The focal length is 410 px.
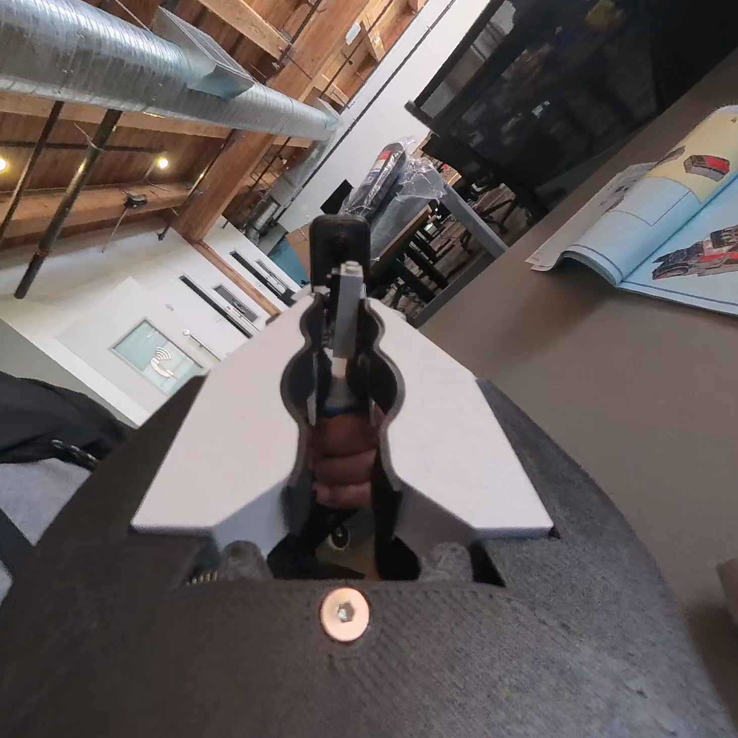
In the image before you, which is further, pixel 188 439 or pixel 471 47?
pixel 471 47

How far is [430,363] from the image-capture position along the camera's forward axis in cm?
10.2

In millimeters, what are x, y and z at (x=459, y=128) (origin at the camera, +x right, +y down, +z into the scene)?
(196, -546, 880)

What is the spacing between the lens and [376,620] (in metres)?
0.054

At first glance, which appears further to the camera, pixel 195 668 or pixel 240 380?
pixel 240 380

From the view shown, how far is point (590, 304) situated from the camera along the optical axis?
1.014 feet

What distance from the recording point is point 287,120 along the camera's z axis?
14.662 ft

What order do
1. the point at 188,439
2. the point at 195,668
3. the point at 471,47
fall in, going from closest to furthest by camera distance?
the point at 195,668 → the point at 188,439 → the point at 471,47

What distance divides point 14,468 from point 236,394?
0.279 meters

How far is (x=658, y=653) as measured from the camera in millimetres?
57

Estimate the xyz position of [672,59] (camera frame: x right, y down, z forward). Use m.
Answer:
(0.388, -0.405, 0.517)

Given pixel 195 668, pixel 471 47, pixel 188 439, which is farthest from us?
pixel 471 47

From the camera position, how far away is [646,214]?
10.89 inches

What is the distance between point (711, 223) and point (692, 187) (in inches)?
1.08

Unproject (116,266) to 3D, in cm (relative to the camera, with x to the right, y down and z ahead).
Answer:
(-313.4, -129.1, 469.5)

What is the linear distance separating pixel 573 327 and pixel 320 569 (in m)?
0.272

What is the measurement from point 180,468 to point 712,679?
0.541 ft

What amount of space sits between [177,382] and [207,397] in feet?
15.422

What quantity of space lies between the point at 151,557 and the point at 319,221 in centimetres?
26.6

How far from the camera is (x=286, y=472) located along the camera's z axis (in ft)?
0.239

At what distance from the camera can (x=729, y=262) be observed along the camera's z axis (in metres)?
0.232

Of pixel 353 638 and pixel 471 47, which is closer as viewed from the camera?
pixel 353 638

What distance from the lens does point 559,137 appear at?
862mm
